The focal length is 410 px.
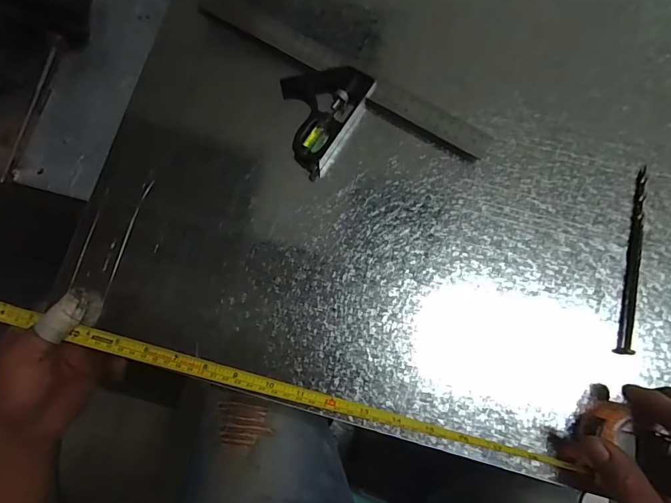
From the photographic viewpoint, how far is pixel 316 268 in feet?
1.117

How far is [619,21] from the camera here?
0.399 metres

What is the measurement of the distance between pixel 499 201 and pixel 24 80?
0.449 metres

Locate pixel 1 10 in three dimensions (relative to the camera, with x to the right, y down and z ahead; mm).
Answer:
(-300, -216, 373)

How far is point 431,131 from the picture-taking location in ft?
1.198

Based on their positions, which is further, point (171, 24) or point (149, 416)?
point (149, 416)

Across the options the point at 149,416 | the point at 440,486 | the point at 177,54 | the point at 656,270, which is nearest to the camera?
the point at 656,270

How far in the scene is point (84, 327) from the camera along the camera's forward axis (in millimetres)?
330

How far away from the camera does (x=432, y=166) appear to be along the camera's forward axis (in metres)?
0.363

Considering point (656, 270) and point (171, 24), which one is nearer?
point (656, 270)

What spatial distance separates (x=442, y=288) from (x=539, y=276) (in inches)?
3.16

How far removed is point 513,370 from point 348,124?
0.820 ft

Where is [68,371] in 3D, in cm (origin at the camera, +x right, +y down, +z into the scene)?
(-22.2, 10.1, 33.1)

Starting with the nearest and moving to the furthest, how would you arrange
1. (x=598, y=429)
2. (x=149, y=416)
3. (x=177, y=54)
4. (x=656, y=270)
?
(x=598, y=429) < (x=656, y=270) < (x=177, y=54) < (x=149, y=416)

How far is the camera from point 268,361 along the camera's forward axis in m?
0.323

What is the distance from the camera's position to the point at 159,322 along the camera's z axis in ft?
1.088

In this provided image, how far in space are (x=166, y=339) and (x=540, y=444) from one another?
0.998ft

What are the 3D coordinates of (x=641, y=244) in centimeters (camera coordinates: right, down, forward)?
(25.0, -0.5, 33.9)

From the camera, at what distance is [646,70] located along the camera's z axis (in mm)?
384

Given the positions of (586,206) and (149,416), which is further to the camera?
(149,416)

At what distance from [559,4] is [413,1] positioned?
138mm

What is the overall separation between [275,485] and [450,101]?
0.415 meters

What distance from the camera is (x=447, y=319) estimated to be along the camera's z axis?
33.0cm
